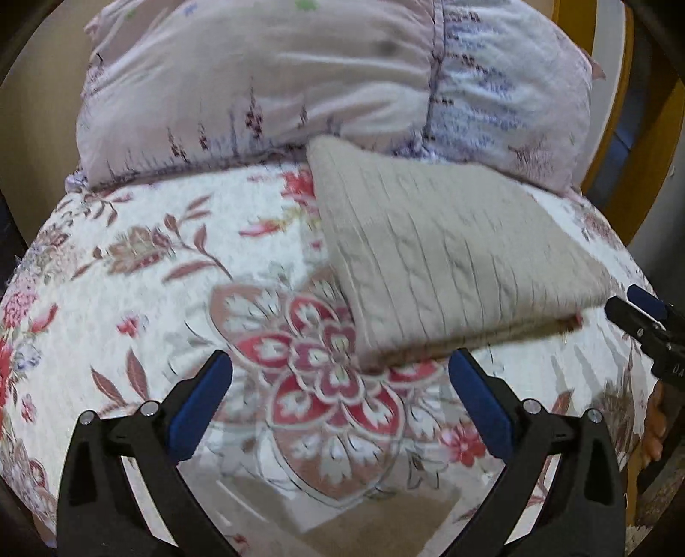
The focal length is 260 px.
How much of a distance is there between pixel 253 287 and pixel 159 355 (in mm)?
79

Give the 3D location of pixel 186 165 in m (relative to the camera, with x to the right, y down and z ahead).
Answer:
(-0.195, -0.145, 0.269)

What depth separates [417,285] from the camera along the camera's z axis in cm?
13.3

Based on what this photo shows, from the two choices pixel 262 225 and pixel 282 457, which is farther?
pixel 262 225

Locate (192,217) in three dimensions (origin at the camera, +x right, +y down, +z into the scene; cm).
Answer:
(-14.1, -6.0, 21.9)

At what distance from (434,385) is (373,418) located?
0.135ft

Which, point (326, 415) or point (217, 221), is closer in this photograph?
point (326, 415)

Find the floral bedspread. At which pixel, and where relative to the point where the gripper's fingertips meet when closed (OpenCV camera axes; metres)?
(150, 300), offset (-0.137, -0.020, 0.023)

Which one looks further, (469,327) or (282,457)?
(469,327)

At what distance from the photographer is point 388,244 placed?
0.140 metres

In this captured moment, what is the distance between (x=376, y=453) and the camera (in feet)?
0.363

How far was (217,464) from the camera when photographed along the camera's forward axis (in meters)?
0.096

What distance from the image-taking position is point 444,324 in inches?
5.05

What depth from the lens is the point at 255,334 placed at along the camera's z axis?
0.491 feet

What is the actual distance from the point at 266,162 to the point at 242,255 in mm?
163

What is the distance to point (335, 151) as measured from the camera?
215 millimetres

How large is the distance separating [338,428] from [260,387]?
1.84 inches

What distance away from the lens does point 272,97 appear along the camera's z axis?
228 mm
